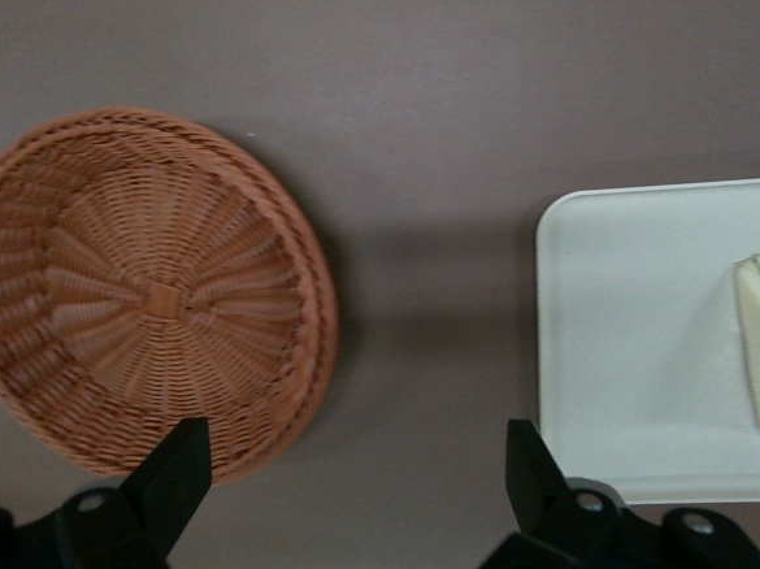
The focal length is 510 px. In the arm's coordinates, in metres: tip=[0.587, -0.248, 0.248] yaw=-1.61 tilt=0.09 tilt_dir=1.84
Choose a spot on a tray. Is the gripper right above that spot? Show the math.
Tray: at (648, 407)
Where the gripper would land: (407, 271)
Error right in the image ≈ 0.198 m
Error up in the image ≈ -0.112 m
Image right, in the arm's axes = (cos(yaw), sin(yaw)) = (cos(-1.61), sin(-1.61)) = (-0.039, -0.999)
Image up, in the arm's axes = (-sin(yaw), cos(yaw)) = (0.999, -0.039)
Move = error right × image right + error up × image up = 0.198 × (-0.039, -0.999) + (-0.112) × (0.999, -0.039) = (-0.120, -0.193) m
Target = tip + move = (0.587, -0.248) + (-0.120, -0.193) = (0.467, -0.441) m
Length of the move = √((-0.120)² + (-0.193)²) = 0.227 m
Lined up (within 0.02 m)? 0.227 ≥ 0.02, so no
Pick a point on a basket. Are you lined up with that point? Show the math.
Basket: at (157, 292)
Where the gripper would land: (407, 271)
Error right in the image ≈ -0.204 m
Error up in the image ≈ -0.018 m
Image right, in the arm's axes = (cos(yaw), sin(yaw)) = (cos(-1.61), sin(-1.61)) = (-0.039, -0.999)
Image up, in the arm's axes = (-sin(yaw), cos(yaw)) = (0.999, -0.039)
Move = error right × image right + error up × image up = -0.204 × (-0.039, -0.999) + (-0.018) × (0.999, -0.039) = (-0.010, 0.204) m
Target = tip + move = (0.587, -0.248) + (-0.010, 0.204) = (0.577, -0.044) m
Length of the move = √((-0.010)² + 0.204²) = 0.204 m
Lined up (within 0.02 m)? 0.204 ≥ 0.02, so no
